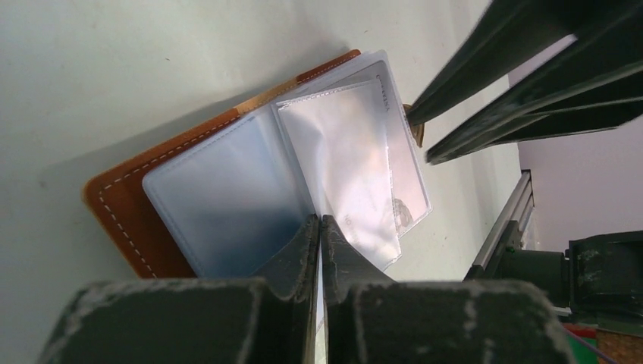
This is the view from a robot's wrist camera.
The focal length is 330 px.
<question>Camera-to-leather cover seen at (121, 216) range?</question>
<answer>From the lens, the leather cover seen at (121, 216) is about 0.089 m away.</answer>
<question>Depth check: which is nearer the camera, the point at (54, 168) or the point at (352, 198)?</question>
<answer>The nearer to the camera, of the point at (54, 168) and the point at (352, 198), is the point at (54, 168).</answer>
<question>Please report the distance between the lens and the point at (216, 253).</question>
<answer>From the viewpoint of this photo, the point at (216, 253) is 0.106 m away.</answer>
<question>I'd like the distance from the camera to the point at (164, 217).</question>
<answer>The camera is separated from the point at (164, 217) by 0.093 m.</answer>
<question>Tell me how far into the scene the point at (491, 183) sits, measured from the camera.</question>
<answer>The point at (491, 183) appears at a camera distance of 0.417 m.</answer>
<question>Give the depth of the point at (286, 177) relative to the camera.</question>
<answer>The z-distance from the camera to the point at (286, 177) is 0.128 m.</answer>
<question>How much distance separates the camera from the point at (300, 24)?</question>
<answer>The point at (300, 24) appears at a camera distance of 0.159 m.</answer>
